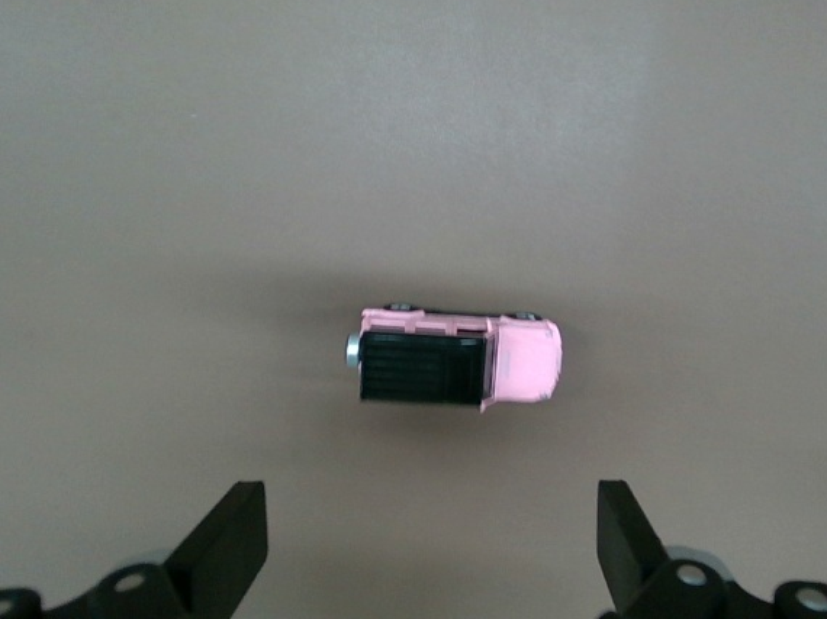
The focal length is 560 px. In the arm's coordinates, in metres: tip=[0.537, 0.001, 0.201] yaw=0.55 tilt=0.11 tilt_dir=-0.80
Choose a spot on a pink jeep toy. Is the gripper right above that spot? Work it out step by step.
Pink jeep toy: pixel (414, 354)
Going straight down, the gripper lands at: (444, 325)
Offset right in the picture ≈ -0.017 m
Offset up in the picture ≈ -0.013 m
Picture right, in the arm's axes = (cos(yaw), sin(yaw)) = (cos(0.55), sin(0.55)) = (0.853, 0.523)
Picture up, in the arm's axes = (-sin(yaw), cos(yaw)) = (-0.523, 0.853)
Move = offset right × picture right + offset up × picture up = -0.017 × (0.853, 0.523) + (-0.013) × (-0.523, 0.853) = (-0.008, -0.020) m
Goal = tip + move = (0.537, 0.001) + (-0.008, -0.020) = (0.529, -0.019) m
Length of the move = √((-0.008)² + (-0.020)²) = 0.022 m
Lined up (within 0.02 m)? 0.022 ≥ 0.02, so no
